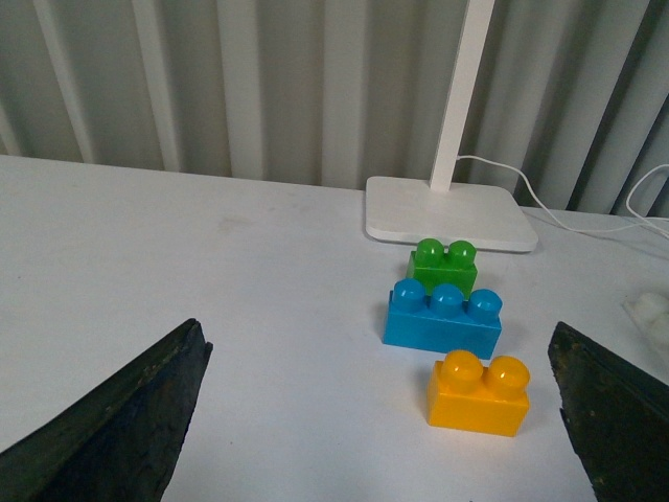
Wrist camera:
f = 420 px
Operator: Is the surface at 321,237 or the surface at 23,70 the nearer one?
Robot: The surface at 321,237.
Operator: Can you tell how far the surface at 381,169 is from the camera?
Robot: 27.2 inches.
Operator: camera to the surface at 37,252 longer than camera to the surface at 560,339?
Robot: Yes.
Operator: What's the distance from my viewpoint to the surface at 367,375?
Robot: 13.5 inches.
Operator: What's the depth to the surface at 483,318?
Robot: 13.5 inches.
